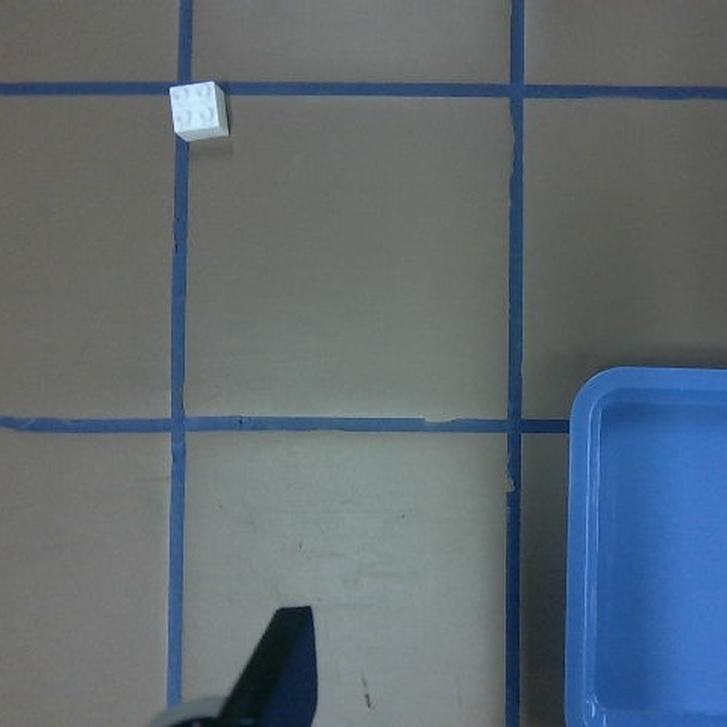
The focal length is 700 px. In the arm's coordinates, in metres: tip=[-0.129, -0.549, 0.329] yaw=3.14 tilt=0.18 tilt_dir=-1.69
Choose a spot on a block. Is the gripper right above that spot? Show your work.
Block: pixel (197, 102)
Spot straight below the gripper: (482, 479)
Error right in the picture ≈ -0.188 m
Error up in the picture ≈ 0.263 m
Picture right, in the arm's axes = (cos(yaw), sin(yaw)) = (cos(3.14), sin(3.14)) = (-1.000, 0.002)
Picture up, in the arm's axes = (-sin(yaw), cos(yaw)) = (-0.002, -1.000)
Move = error right × picture right + error up × picture up = -0.188 × (-1.000, 0.002) + 0.263 × (-0.002, -1.000) = (0.187, -0.263) m
New position = tip + move = (-0.129, -0.549) + (0.187, -0.263) = (0.058, -0.812) m
Length of the move = √(0.187² + (-0.263)²) = 0.323 m
Lined up (within 0.02 m)? 0.323 ≥ 0.02, so no
